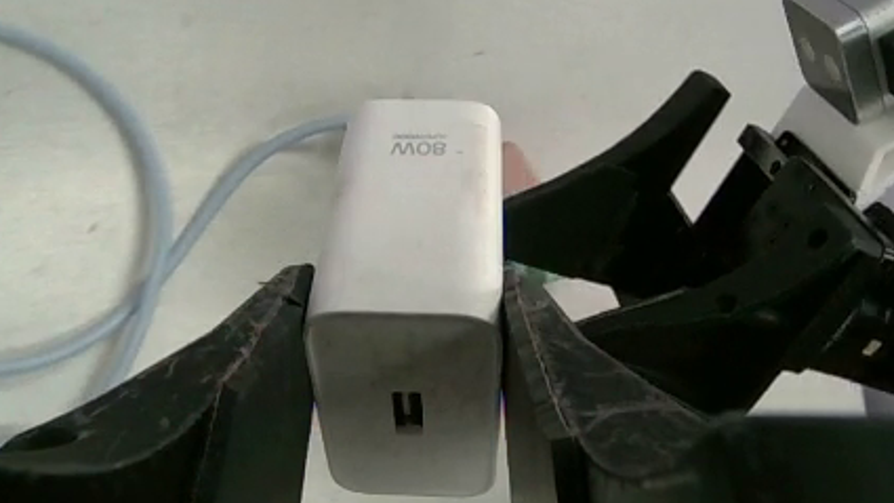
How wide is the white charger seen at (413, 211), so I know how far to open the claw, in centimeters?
Approximately 2.9 cm.
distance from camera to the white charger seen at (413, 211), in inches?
Approximately 5.5 in.
